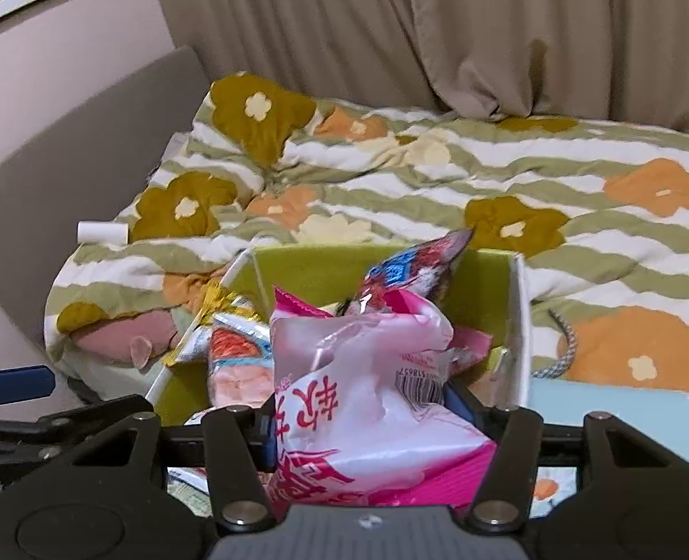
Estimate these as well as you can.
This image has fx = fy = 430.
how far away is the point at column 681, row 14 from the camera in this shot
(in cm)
73.8 cm.
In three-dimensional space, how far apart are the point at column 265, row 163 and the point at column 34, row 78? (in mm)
789 mm.
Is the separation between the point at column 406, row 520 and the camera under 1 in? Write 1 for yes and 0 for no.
0
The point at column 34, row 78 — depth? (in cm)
90.7 cm.
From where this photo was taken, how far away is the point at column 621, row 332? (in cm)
55.5 cm.
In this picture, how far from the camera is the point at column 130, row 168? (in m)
1.166 m.
